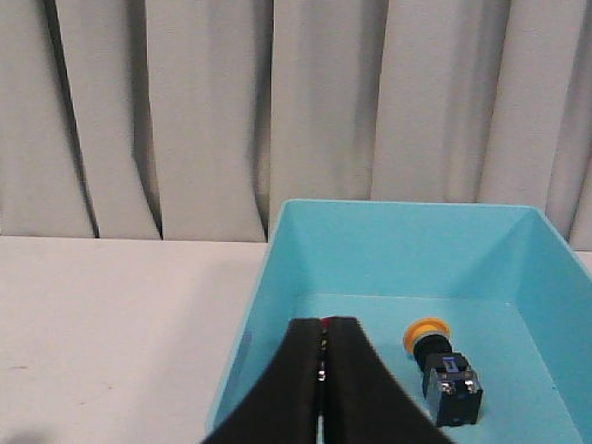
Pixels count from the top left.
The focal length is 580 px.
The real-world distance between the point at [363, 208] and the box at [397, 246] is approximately 5 cm.
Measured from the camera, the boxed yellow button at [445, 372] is 41 cm away.
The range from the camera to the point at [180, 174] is 66 cm.
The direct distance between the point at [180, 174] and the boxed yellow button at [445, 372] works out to 38 cm.
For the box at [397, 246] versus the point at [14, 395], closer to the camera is the point at [14, 395].
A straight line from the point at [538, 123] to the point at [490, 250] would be 15 cm long.
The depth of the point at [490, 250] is 54 cm.
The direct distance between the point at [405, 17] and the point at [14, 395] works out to 47 cm.
